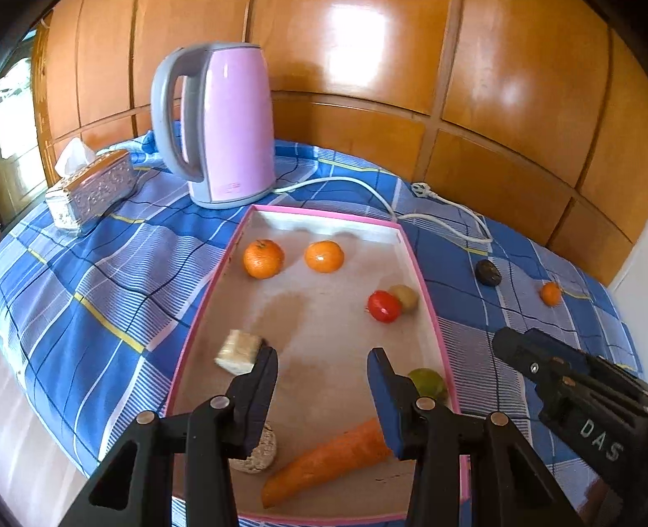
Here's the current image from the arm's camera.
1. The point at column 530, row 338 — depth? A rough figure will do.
Somewhere near 10 centimeters.
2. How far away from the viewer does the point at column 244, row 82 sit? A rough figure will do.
It's roughly 26 centimeters from the lens.
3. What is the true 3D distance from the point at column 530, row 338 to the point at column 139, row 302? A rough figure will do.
It's about 30 centimeters.
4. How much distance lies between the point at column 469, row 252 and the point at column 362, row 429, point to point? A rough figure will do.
Somewhere around 32 centimeters.
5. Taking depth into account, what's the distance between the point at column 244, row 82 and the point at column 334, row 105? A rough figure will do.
Straight line: 22 centimeters.
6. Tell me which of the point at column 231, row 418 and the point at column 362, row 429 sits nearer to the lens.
The point at column 231, row 418, I think.
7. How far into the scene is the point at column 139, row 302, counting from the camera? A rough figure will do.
20 centimeters or so.
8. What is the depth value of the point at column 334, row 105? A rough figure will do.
The point at column 334, row 105 sits about 43 centimeters away.
